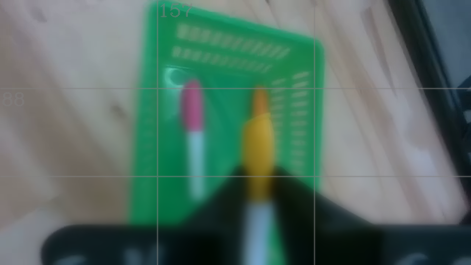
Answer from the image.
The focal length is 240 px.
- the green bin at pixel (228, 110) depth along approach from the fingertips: 9.2 cm
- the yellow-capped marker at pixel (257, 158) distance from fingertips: 1.5 cm
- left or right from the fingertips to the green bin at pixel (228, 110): left
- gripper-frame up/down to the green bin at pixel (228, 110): up 0.5 cm
